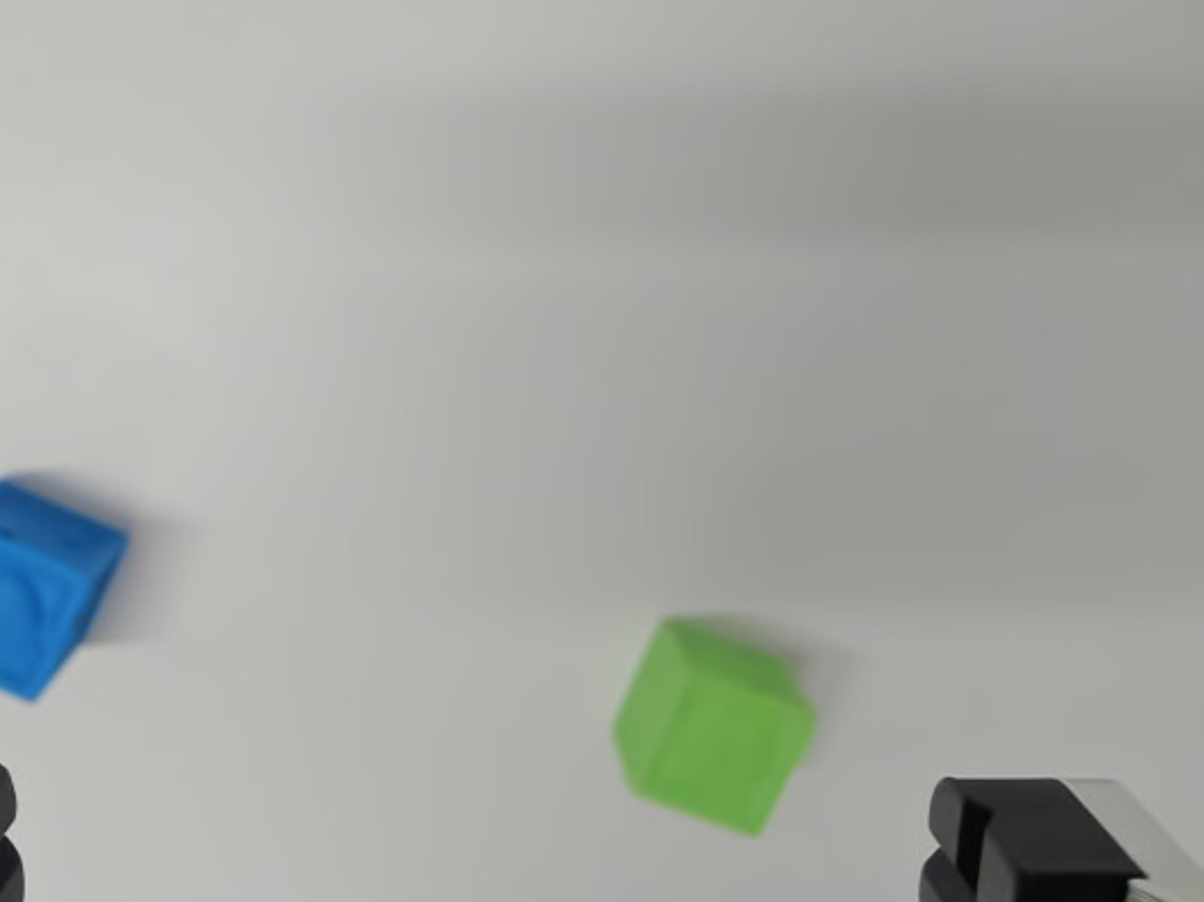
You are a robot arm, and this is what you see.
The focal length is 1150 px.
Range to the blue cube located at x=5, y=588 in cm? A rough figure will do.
40

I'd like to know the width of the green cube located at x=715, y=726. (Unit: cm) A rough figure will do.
7

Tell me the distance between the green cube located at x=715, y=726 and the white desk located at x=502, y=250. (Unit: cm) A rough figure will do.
19

